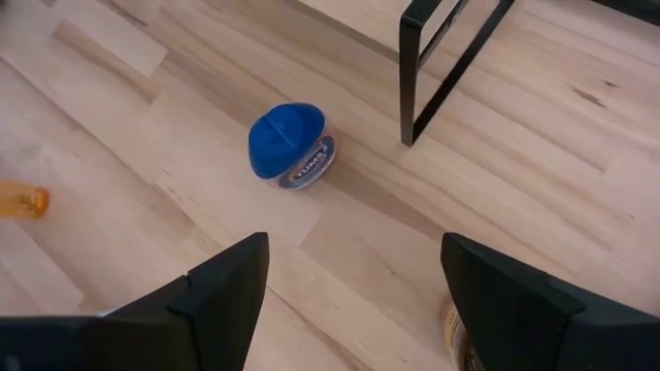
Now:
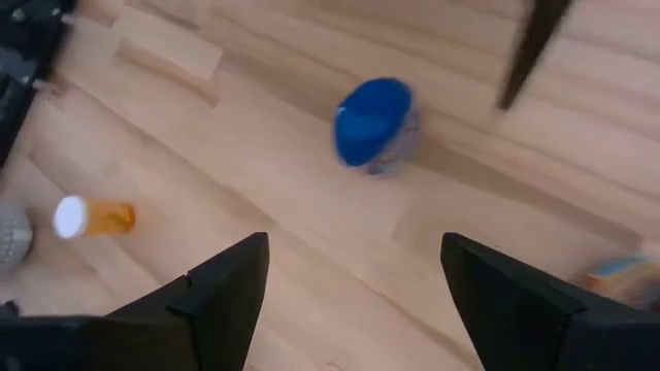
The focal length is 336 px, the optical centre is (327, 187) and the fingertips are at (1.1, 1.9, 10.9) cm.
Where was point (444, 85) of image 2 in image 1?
[360, 115]
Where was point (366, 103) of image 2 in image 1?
[278, 123]
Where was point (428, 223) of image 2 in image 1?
[335, 238]
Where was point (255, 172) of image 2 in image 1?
[181, 173]
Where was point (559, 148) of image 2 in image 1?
[448, 185]
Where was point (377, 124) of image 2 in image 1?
[286, 143]
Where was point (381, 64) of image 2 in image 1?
[308, 88]
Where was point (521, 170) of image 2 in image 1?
[415, 199]
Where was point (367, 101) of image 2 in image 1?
[279, 122]
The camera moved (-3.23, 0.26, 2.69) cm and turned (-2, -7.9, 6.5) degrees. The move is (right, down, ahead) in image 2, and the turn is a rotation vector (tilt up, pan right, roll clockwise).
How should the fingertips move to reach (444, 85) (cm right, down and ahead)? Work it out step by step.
Same point in image 1: (360, 115)
Lens distortion: small
Corrected for the turn = (360, 115) rotated by (2, 7.9, -6.5) degrees = (399, 95)
Parallax in x = 399 - 444 = -45 px
Pixels from centre = 399 - 327 = 72 px
Depth = (focal length · move right - pixels from centre · move ahead) / parallax = (336 · (-3.23) - 72 · 2.69) / (-45) = (-1085.28 - 193.68) / (-45) = -1278.96 / (-45) = 28.4 cm
Right of the camera = (x - centre x) · depth / focal length = (444 - 327) · 28.4 / 336 = 9.9 cm
Down from the camera = (y - centre y) · depth / focal length = (85 - 187) · 28.4 / 336 = -8.6 cm
Offset = (right, down, depth) - fingertips = (9.9, -8.6, 28.4) - (1.1, 1.9, 10.9) = (8.8, -10.5, 17.5) cm
Between the fingers? no
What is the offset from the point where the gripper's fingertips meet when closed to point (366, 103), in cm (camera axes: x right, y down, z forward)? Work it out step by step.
Same point in image 1: (278, 123)
Lens distortion: small
Corrected for the turn = (278, 123) rotated by (2, 7.9, -6.5) degrees = (317, 115)
Parallax in x = 317 - 366 = -49 px
Pixels from centre = 317 - 327 = -10 px
Depth = (focal length · move right - pixels from centre · move ahead) / parallax = (336 · (-3.23) - (-10) · 2.69) / (-49) = (-1085.28 - (-26.9)) / (-49) = -1058.38 / (-49) = 21.6 cm
Right of the camera = (x - centre x) · depth / focal length = (366 - 327) · 21.6 / 336 = 2.5 cm
Down from the camera = (y - centre y) · depth / focal length = (103 - 187) · 21.6 / 336 = -5.4 cm
Offset = (right, down, depth) - fingertips = (2.5, -5.4, 21.6) - (1.1, 1.9, 10.9) = (1.4, -7.3, 10.7) cm
Between the fingers? no
